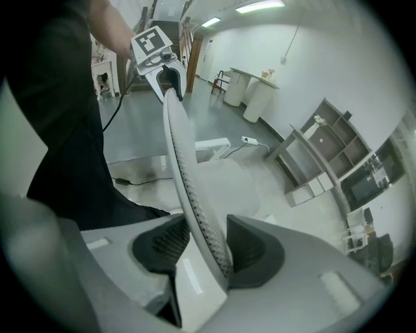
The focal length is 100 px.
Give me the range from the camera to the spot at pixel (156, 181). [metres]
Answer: ~1.045 metres
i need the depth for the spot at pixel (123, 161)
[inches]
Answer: ~28.9 inches
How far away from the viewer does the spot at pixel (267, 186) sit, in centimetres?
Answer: ~131.1 centimetres
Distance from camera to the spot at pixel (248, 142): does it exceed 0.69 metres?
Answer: yes
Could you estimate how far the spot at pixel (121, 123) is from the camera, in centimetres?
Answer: ~98.9 centimetres
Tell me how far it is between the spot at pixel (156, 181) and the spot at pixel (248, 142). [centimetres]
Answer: ~125.7 centimetres
